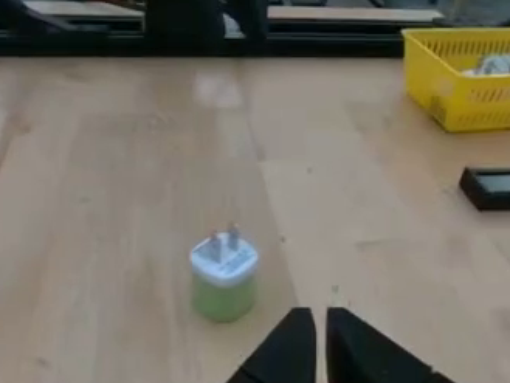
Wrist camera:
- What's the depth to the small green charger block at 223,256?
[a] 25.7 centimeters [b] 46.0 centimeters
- a
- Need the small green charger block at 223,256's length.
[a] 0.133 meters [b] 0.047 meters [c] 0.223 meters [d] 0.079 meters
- b
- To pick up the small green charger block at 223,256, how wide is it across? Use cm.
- 3.1 centimeters
